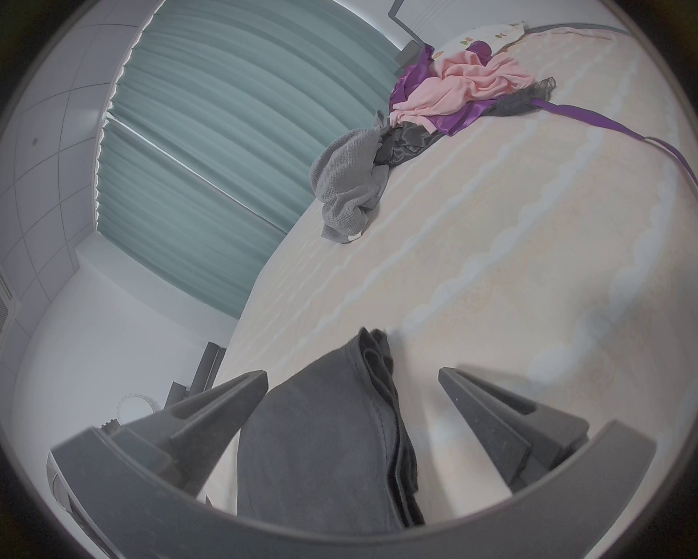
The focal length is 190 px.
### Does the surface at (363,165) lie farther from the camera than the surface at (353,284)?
Yes

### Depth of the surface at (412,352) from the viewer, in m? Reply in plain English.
0.122m.

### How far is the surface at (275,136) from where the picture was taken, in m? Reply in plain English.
Roughly 1.116m.

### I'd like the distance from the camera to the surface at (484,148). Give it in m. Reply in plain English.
It's about 0.154m away.

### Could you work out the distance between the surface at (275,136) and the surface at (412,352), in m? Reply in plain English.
Roughly 1.584m in a straight line.

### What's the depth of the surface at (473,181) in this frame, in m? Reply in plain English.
Looks like 0.150m.

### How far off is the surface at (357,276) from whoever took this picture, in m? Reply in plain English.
About 0.231m from the camera.

